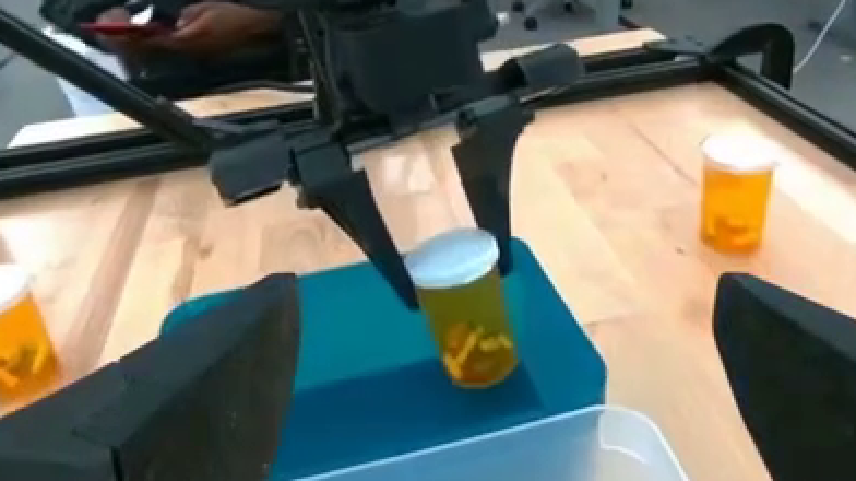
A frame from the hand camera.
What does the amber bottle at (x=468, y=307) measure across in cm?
3.7 centimetres.
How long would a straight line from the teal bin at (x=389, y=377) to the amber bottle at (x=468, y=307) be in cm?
8.5 centimetres.
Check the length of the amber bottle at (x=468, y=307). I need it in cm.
7.8 centimetres.
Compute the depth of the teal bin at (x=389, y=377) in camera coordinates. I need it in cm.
38.3 centimetres.
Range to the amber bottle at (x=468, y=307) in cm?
32.5 centimetres.
